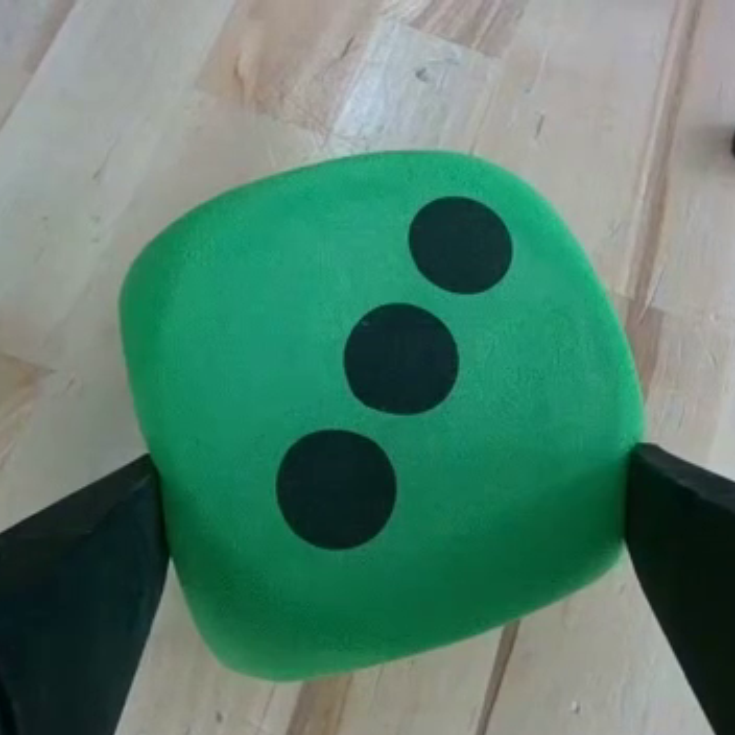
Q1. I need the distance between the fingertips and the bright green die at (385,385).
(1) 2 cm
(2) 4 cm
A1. (1)

